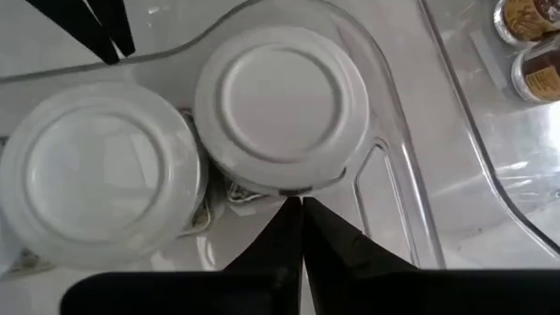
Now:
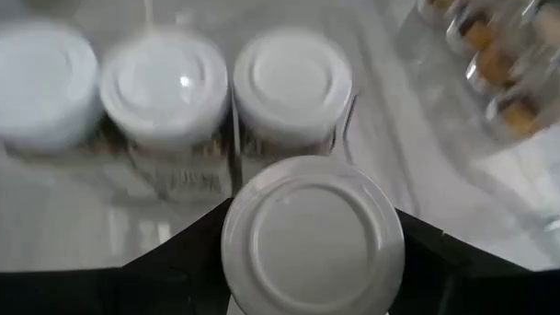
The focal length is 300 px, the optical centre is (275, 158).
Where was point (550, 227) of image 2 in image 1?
out of view
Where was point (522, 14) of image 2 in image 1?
out of view
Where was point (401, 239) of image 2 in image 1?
on the gripper
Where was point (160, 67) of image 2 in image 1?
[113, 178]
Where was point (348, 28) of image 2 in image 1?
out of view
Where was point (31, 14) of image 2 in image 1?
out of view
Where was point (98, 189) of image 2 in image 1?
hidden
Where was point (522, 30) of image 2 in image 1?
out of view
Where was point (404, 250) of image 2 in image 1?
on the gripper
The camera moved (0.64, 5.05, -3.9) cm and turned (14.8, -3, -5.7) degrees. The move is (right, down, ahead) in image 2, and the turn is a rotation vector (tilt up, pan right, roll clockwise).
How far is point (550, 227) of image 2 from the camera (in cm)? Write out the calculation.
Match in image 1: out of view, so can't triangulate
Estimated depth ≈ 22.1 cm
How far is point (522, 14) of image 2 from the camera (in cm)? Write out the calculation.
Match in image 1: out of view, so can't triangulate
Estimated depth ≈ 21.1 cm
